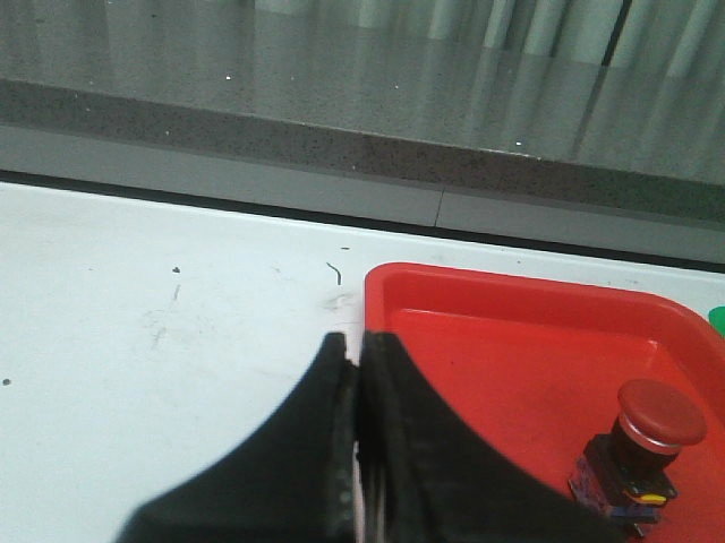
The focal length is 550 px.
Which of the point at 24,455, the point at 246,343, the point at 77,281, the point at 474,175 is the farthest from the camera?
the point at 474,175

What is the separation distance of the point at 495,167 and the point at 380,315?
217 mm

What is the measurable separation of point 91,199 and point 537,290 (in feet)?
1.315

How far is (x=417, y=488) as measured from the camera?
0.221 feet

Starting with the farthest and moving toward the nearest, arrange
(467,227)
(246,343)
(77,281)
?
(467,227)
(77,281)
(246,343)

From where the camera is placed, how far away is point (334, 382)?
9.7 cm

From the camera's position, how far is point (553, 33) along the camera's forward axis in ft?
3.394

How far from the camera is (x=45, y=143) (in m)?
0.510

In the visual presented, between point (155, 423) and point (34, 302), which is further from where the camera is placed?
point (34, 302)

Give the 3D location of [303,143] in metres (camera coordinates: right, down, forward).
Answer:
(-0.055, -0.094, 0.503)

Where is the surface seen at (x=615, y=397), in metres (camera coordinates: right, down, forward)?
(0.170, 0.102, 0.377)

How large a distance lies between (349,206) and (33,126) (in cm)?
29.2

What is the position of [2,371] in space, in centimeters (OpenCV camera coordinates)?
(-20.6, 7.2, 32.0)

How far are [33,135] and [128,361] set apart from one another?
28.2 centimetres

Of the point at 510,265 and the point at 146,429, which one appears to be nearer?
the point at 146,429

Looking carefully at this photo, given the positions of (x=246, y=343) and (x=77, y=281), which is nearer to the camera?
(x=246, y=343)

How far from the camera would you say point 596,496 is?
0.279 m

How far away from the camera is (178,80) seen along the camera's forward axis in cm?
55.1

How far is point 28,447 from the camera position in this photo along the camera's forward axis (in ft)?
0.919

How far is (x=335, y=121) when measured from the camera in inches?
20.25

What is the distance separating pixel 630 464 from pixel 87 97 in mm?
484

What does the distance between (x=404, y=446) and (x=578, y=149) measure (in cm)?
52.9

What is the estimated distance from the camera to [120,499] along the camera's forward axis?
0.263 metres
